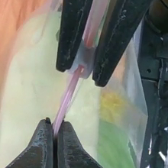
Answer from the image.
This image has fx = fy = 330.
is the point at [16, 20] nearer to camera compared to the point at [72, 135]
no
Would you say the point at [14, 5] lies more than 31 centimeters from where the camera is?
yes
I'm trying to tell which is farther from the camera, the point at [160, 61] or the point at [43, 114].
the point at [160, 61]
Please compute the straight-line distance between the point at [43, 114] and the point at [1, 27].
35.5 centimeters
